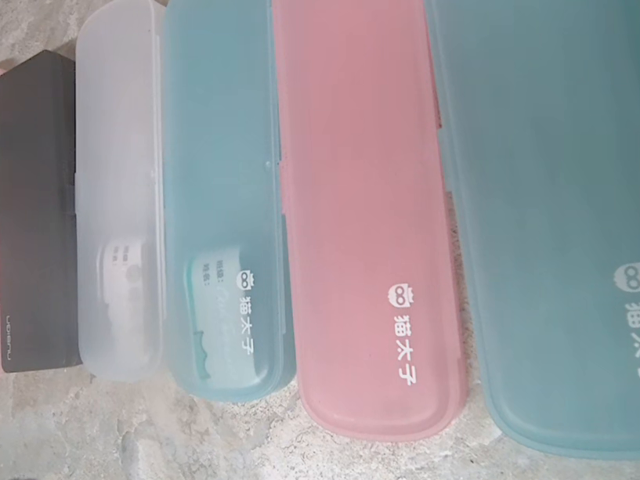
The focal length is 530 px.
The difference in camera distance, the surface at <66, 316> minus the surface at <262, 76>, is 6.3 cm.
The range from the camera to the surface at <182, 455> is 30.7 cm.
The camera is separated from the surface at <359, 68> by 24.2 cm.
Relative to the camera, the surface at <147, 406> sits at a depth of 32.2 cm.
Checking the surface at <630, 228> against the surface at <247, 262>, the one with less depth is the surface at <630, 228>.
